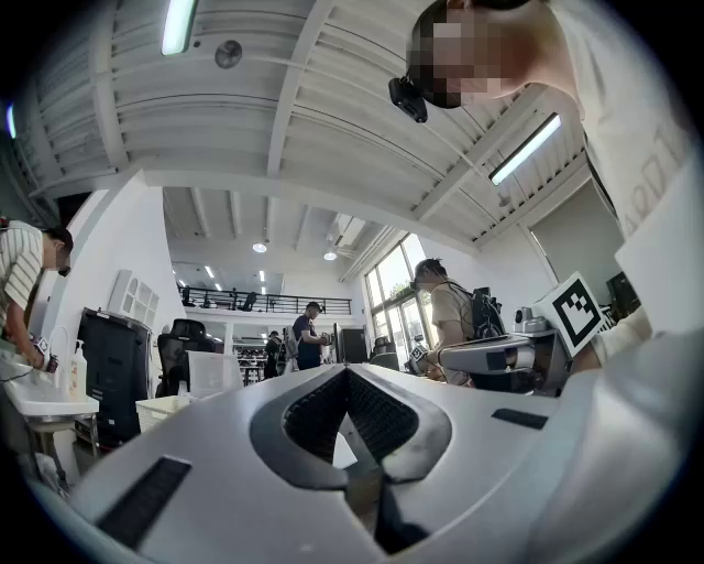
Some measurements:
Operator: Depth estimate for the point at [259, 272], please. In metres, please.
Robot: 6.807 metres
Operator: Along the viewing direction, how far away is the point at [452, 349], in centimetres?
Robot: 16.2 centimetres
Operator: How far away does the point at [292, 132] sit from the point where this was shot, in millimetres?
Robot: 1195 millimetres
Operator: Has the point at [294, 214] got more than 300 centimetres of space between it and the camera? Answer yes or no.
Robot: Yes
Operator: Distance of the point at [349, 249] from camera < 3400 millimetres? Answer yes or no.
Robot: No
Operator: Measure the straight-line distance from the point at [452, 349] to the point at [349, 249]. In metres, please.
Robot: 7.190 metres
